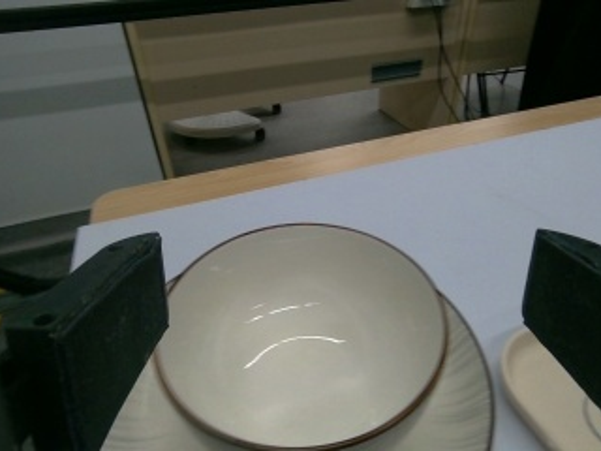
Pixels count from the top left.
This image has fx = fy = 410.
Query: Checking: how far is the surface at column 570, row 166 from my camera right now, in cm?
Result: 39.1 centimetres from the camera.
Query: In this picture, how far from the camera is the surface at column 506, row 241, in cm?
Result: Roughly 30.3 centimetres.
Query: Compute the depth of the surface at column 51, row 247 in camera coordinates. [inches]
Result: It's about 52.9 inches away.
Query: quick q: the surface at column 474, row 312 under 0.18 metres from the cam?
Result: no
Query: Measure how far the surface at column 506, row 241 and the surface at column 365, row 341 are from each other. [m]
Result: Roughly 0.149 metres.
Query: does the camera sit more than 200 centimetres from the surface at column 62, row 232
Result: no
